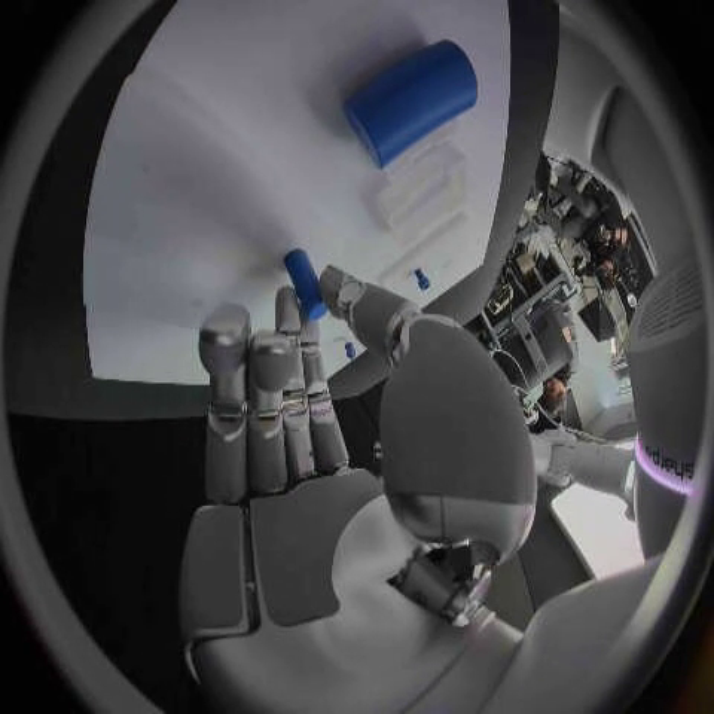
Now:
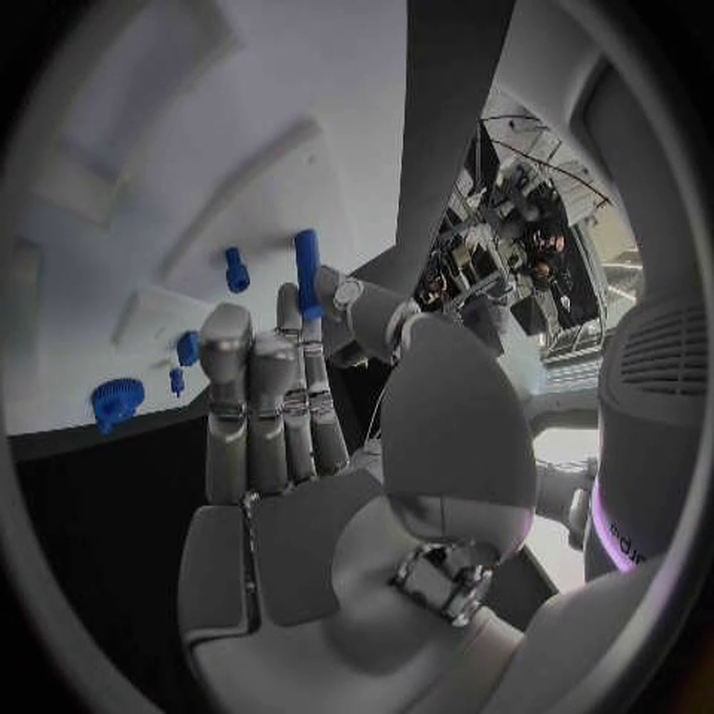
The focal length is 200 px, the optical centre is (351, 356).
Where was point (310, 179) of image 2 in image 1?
[454, 236]
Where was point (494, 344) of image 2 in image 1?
[562, 349]
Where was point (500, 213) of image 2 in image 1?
[559, 213]
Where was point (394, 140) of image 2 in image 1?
[489, 212]
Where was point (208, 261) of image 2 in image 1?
[404, 273]
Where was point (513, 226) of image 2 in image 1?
[574, 225]
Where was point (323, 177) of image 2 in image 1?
[459, 235]
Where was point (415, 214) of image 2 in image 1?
[495, 244]
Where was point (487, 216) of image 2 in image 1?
[546, 218]
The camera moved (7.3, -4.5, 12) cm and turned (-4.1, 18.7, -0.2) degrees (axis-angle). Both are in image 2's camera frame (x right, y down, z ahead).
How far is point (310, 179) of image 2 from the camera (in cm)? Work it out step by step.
Match in image 1: (454, 236)
Lens distortion: too large to triangulate
Depth by eye ≈ 9.2 cm
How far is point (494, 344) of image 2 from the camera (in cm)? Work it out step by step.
Match in image 1: (562, 349)
Lens distortion: too large to triangulate
Depth by eye ≈ 115.8 cm
